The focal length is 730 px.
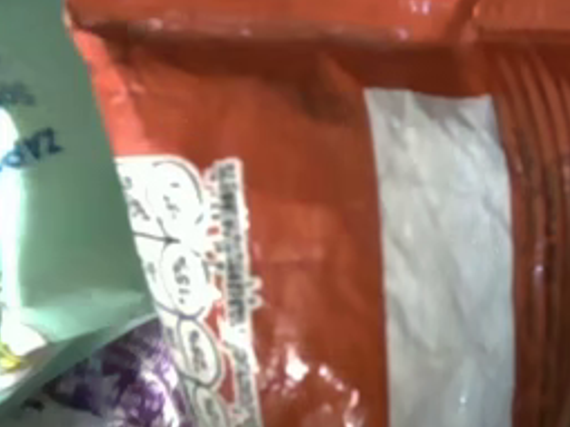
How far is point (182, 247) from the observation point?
6.3 centimetres

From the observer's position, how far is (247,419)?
6.2 cm

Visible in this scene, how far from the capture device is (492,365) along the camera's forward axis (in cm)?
6.2

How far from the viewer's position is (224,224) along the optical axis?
62 mm
